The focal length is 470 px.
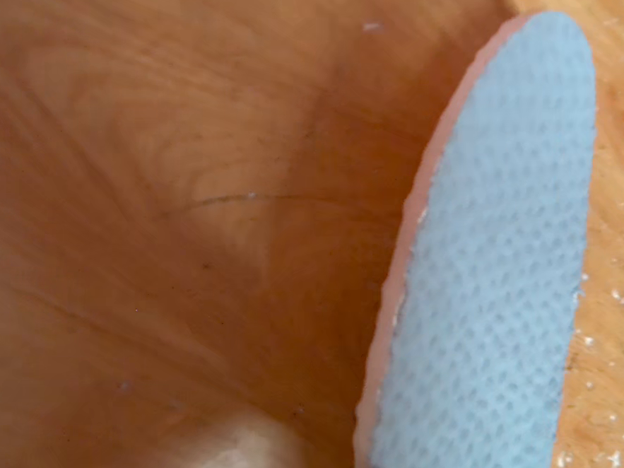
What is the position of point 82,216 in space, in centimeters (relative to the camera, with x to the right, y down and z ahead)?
(-4.2, -0.3, 9.5)

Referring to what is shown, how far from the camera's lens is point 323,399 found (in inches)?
4.66

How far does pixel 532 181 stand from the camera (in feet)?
0.364

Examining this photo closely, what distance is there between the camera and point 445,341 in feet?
0.325

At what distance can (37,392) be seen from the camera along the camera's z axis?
0.310 ft

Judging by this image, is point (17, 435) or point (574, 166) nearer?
point (17, 435)

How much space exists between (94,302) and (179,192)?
0.025 metres

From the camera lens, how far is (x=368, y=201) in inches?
4.68

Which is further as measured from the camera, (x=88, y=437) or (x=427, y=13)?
(x=427, y=13)

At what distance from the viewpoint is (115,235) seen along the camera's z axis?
0.320 feet

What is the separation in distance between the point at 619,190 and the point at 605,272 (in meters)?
0.028

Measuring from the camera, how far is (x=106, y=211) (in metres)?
0.097

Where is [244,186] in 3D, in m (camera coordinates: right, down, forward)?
(-0.014, -0.010, 0.107)

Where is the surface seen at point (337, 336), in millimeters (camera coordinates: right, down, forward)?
(7, 24, 119)

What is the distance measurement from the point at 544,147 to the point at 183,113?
0.084m

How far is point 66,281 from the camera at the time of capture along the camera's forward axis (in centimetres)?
9.5

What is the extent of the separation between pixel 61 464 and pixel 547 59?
0.436ft

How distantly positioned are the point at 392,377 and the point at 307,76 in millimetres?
65

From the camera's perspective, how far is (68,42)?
0.092 meters
